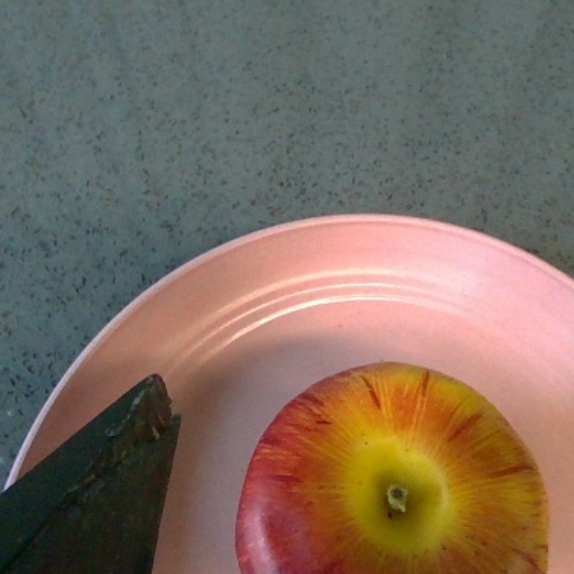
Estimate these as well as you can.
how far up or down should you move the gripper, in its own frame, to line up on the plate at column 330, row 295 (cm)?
Shift 4.9 cm down.
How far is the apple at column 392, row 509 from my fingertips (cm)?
Something like 3.4 cm.
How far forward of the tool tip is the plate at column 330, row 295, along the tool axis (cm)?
10.0 cm in the pointing direction.
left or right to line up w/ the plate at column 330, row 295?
The plate at column 330, row 295? left.
